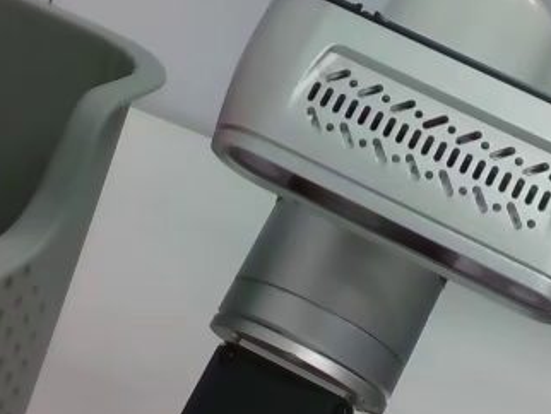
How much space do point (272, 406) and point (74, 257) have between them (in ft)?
0.254

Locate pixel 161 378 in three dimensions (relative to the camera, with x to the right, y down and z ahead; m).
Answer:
(-0.056, 0.086, 0.529)

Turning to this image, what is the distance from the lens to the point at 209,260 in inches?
26.43

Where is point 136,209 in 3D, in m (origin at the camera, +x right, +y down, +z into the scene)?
(-0.093, 0.002, 0.708)

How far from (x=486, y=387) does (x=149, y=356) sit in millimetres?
219

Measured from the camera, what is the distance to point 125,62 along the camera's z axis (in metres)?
0.337

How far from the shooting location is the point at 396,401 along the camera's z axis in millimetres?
587

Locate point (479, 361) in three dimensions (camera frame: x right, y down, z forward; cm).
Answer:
(13.1, 10.0, 66.9)

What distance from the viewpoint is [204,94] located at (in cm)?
88.1

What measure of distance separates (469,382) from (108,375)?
0.234m

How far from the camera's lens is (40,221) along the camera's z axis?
277 millimetres

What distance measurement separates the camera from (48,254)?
296 millimetres

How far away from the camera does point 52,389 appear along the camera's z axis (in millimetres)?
492

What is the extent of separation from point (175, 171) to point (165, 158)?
0.025 meters

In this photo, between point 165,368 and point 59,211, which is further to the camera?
point 165,368

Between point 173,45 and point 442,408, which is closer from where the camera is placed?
point 442,408

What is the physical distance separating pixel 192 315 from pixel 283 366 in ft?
0.958

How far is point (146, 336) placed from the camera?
22.16 inches

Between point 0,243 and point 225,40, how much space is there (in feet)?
1.997

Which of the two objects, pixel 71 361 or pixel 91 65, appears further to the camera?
pixel 71 361

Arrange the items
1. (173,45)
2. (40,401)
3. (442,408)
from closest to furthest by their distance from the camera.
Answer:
(40,401)
(442,408)
(173,45)

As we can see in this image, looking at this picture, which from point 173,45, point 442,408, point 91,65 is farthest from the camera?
point 173,45

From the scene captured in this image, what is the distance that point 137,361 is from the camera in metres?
0.537
